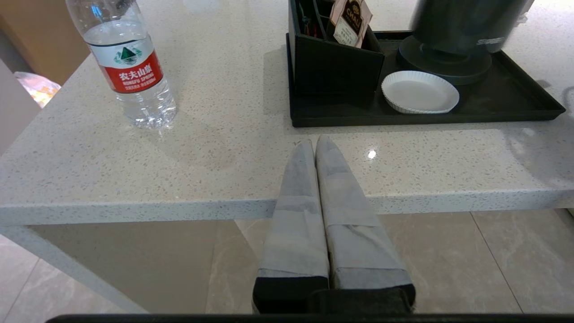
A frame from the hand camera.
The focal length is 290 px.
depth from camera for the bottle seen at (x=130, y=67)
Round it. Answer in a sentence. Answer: Relative to the camera, the bottle seen at (x=130, y=67) sits at a depth of 12in.
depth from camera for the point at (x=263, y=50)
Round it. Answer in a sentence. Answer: Relative to the camera, the point at (x=263, y=50) sits at a depth of 20in.
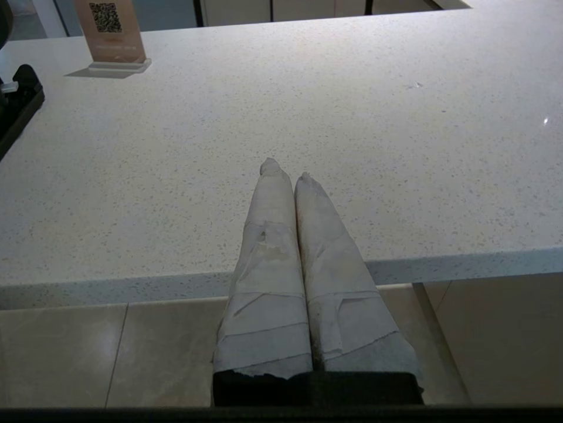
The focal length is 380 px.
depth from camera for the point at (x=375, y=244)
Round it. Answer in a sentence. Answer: Relative to the camera, the point at (x=375, y=244) sits at a depth of 13in.
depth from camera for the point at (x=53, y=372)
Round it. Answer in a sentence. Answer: Relative to the camera, the point at (x=53, y=372) sits at a depth of 43in.
